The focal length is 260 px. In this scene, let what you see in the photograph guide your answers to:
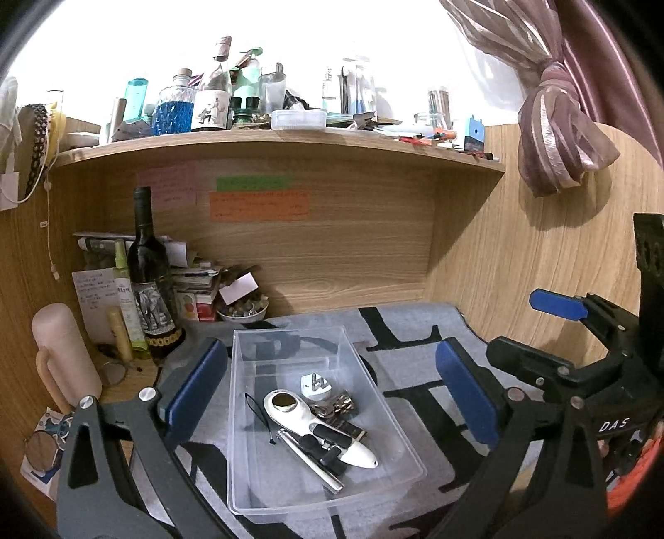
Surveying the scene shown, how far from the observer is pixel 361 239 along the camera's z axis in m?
0.58

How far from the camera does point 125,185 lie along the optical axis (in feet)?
1.28

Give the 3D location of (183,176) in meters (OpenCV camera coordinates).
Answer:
(-0.301, -0.187, 0.430)

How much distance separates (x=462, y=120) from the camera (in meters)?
0.40

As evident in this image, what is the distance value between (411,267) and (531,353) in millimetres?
554

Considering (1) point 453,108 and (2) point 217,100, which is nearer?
(2) point 217,100

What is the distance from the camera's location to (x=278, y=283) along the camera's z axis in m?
0.56

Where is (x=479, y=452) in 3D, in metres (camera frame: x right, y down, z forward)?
(0.186, 0.232, 0.216)

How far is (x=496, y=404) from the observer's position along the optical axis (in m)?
0.06

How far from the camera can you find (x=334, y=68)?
1.294 feet

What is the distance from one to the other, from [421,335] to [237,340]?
0.36 metres

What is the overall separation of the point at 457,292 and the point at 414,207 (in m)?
0.23

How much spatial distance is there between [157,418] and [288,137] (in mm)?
298

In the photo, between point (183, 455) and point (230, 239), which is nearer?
point (183, 455)

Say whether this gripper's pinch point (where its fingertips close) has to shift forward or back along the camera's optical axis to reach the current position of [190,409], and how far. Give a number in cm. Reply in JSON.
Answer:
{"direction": "back", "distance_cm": 6.0}

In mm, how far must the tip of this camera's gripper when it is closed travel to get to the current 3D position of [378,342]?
363

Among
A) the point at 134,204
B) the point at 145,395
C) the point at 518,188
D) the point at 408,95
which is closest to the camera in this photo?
the point at 145,395

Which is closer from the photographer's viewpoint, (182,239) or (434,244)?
(182,239)

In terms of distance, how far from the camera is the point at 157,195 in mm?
425

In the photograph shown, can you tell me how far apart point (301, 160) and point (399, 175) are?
0.23 m

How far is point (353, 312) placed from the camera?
56.2cm

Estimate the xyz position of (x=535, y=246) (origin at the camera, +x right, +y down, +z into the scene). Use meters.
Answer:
(0.343, -0.038, 0.329)

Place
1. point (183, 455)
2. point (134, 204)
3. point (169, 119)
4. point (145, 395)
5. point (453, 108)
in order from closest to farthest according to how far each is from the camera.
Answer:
point (145, 395), point (183, 455), point (169, 119), point (134, 204), point (453, 108)

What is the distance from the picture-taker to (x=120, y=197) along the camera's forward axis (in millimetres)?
395

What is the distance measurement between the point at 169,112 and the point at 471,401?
1.355 feet

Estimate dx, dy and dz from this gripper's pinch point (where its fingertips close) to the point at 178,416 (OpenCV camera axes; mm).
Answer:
(-50, 14, -68)

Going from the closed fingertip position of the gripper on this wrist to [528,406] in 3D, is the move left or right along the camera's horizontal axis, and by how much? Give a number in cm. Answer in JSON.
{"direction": "right", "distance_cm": 6.4}
